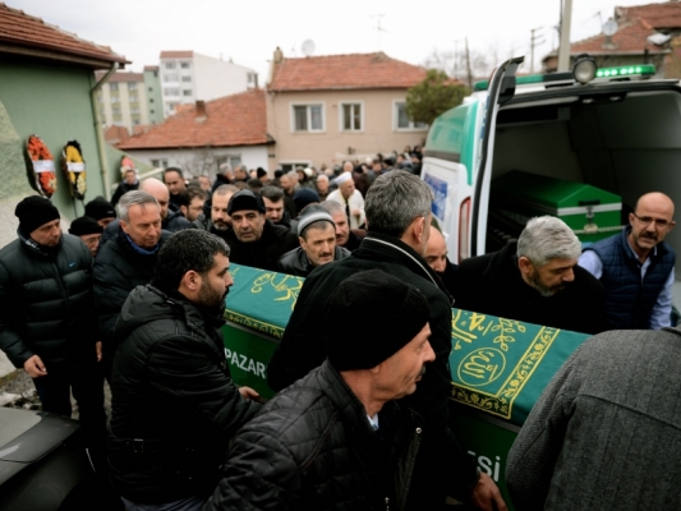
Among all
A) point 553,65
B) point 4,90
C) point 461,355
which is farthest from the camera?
point 553,65

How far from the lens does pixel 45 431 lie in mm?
2527

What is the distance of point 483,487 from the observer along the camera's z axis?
1731 mm

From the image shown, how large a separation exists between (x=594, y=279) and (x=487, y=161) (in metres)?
1.21

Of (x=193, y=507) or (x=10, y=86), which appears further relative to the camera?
(x=10, y=86)

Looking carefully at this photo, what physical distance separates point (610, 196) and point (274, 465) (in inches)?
182

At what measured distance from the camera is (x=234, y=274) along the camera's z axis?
3.26m

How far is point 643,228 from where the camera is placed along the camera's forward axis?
10.3ft

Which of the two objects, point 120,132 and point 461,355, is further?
point 120,132

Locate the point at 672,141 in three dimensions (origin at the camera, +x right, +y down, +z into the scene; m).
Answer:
(3.12, -1.07, 4.43)

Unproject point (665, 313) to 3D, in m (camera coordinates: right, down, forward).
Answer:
(2.29, 0.41, 3.33)

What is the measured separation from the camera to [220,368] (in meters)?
2.08

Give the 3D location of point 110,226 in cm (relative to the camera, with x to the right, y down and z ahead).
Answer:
(-181, -23, 387)

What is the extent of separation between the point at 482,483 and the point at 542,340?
1.99 feet

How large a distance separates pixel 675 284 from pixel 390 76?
24.2m

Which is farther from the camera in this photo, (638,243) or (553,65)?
(553,65)

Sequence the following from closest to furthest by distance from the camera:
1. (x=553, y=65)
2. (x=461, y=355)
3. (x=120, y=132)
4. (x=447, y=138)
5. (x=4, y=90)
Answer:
(x=461, y=355) < (x=447, y=138) < (x=4, y=90) < (x=553, y=65) < (x=120, y=132)

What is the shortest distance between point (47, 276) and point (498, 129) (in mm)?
5376

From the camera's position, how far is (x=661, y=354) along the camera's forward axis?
1.17 metres

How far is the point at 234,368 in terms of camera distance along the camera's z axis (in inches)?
115

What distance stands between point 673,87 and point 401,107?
77.1 feet

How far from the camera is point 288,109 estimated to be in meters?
26.7

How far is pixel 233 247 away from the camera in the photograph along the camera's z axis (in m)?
4.33
